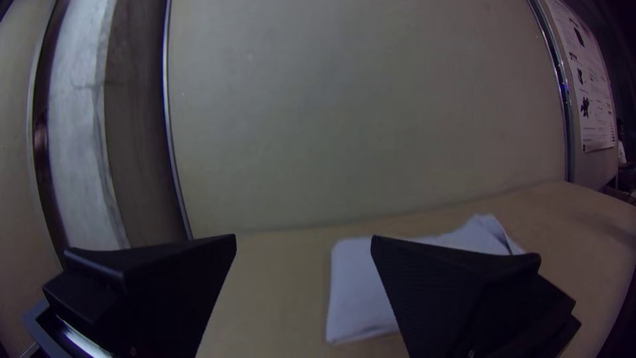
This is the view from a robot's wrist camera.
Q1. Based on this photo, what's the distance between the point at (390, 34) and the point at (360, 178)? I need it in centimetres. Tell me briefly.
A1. About 40.6 cm.

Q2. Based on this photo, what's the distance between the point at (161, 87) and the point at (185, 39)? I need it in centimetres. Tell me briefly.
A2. About 16.1 cm.

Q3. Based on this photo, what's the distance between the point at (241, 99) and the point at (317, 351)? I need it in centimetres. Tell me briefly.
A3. About 55.9 cm.

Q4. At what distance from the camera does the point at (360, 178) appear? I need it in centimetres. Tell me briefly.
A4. 56.3 cm, roughly.

